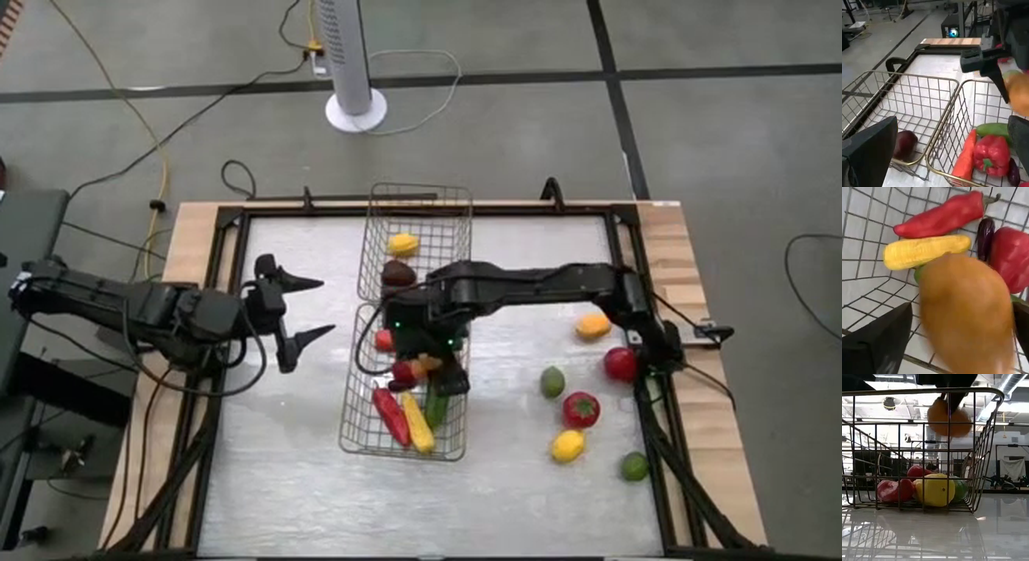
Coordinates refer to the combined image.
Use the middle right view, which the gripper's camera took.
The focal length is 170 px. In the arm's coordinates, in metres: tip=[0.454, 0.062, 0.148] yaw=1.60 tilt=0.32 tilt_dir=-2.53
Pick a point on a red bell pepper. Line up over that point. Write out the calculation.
Red bell pepper: pixel (1020, 257)
Going straight down, the gripper lands at: (962, 309)
Offset right in the image ≈ 0.056 m
Offset up in the image ≈ 0.037 m
Image right, in the arm's axes = (cos(yaw), sin(yaw)) = (cos(1.60), sin(1.60)) = (-0.029, 1.000)
Image up, in the arm's axes = (-sin(yaw), cos(yaw)) = (-1.000, -0.029)
Move = offset right * image right + offset up * image up = 0.056 * (-0.029, 1.000) + 0.037 * (-1.000, -0.029) = (-0.039, 0.055) m
New position = tip + move = (0.454, 0.062) + (-0.039, 0.055) = (0.415, 0.117) m
Distance to move = sqrt((-0.039)^2 + 0.055^2) = 0.067 m
Lined up before moving (within 0.02 m)? 0.067 >= 0.02, so no
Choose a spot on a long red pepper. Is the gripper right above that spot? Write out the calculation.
Long red pepper: pixel (939, 215)
Going straight down, the gripper lands at: (962, 309)
Offset right in the image ≈ -0.038 m
Offset up in the image ≈ 0.092 m
Image right, in the arm's axes = (cos(yaw), sin(yaw)) = (cos(1.60), sin(1.60)) = (-0.029, 1.000)
Image up, in the arm's axes = (-sin(yaw), cos(yaw)) = (-1.000, -0.029)
Move = offset right * image right + offset up * image up = -0.038 * (-0.029, 1.000) + 0.092 * (-1.000, -0.029) = (-0.091, -0.041) m
New position = tip + move = (0.454, 0.062) + (-0.091, -0.041) = (0.363, 0.021) m
Distance to move = sqrt((-0.091)^2 + (-0.041)^2) = 0.100 m
Lined up (within 0.02 m)? 0.100 >= 0.02, so no
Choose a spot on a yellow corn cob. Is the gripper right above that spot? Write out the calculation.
Yellow corn cob: pixel (925, 251)
Going straight down, the gripper lands at: (962, 309)
Offset right in the image ≈ -0.054 m
Offset up in the image ≈ 0.046 m
Image right, in the arm's axes = (cos(yaw), sin(yaw)) = (cos(1.60), sin(1.60)) = (-0.029, 1.000)
Image up, in the arm's axes = (-sin(yaw), cos(yaw)) = (-1.000, -0.029)
Move = offset right * image right + offset up * image up = -0.054 * (-0.029, 1.000) + 0.046 * (-1.000, -0.029) = (-0.044, -0.055) m
New position = tip + move = (0.454, 0.062) + (-0.044, -0.055) = (0.410, 0.007) m
Distance to move = sqrt((-0.044)^2 + (-0.055)^2) = 0.070 m
Lined up (within 0.02 m)? 0.070 >= 0.02, so no
